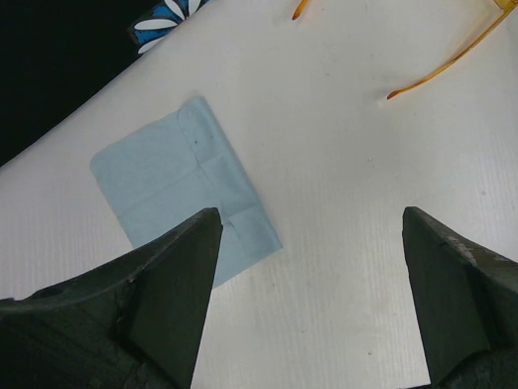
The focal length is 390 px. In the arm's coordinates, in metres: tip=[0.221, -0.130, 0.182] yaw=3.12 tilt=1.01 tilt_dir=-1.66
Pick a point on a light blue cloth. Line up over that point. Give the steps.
Light blue cloth: at (176, 167)
Going straight down, the gripper lands at: (287, 215)
Gap right in the image ~ -0.089 m
Gap up in the image ~ 0.038 m
Image right, in the arm's axes = (cos(yaw), sin(yaw)) = (cos(3.12), sin(3.12)) = (-1.000, 0.022)
Image up, in the arm's axes = (-sin(yaw), cos(yaw)) = (-0.022, -1.000)
Move = gap right * image right + gap up * image up = -0.089 * (-1.000, 0.022) + 0.038 * (-0.022, -1.000) = (0.088, -0.040) m
New position = tip + move = (0.221, -0.130) + (0.088, -0.040) = (0.309, -0.170) m
Length of the move = sqrt(0.088**2 + (-0.040)**2) = 0.097 m
Already lined up (within 0.02 m)? 0.097 >= 0.02, so no
